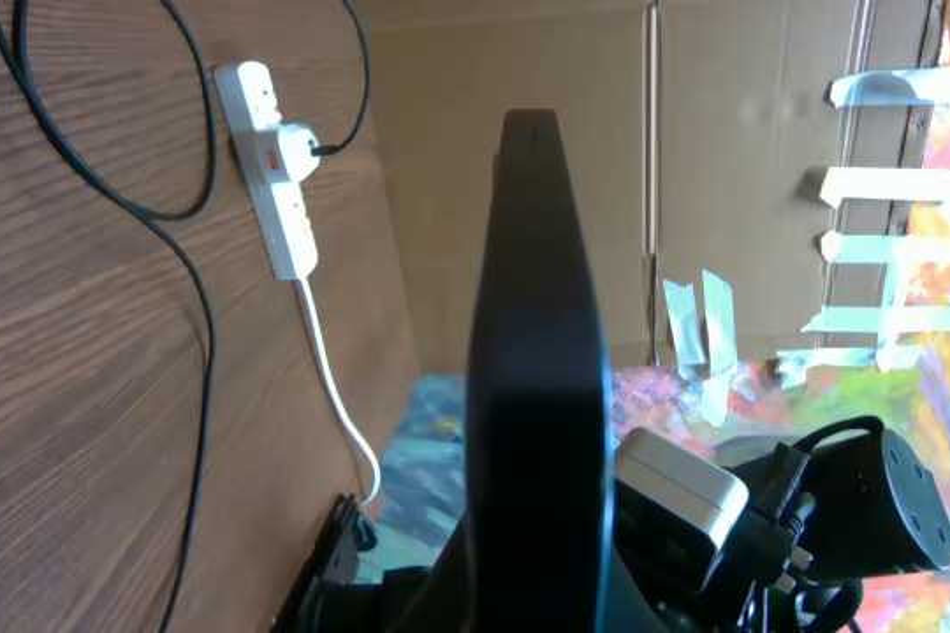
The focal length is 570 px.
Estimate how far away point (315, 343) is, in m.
0.659
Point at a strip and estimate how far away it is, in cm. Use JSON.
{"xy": [875, 183], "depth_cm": 91.9}
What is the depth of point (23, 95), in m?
0.324
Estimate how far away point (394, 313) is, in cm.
95.2
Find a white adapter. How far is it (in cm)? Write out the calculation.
Pixel: (277, 146)
Edge pixels: (251, 62), (314, 267)
Size in pixels = √((314 - 251)² + (267 - 62)²) = 214 px
Real size ≈ 20.3 cm
Depth = focal length × real size / size in pixels = 570 × 20.3 / 214 = 54.1 cm
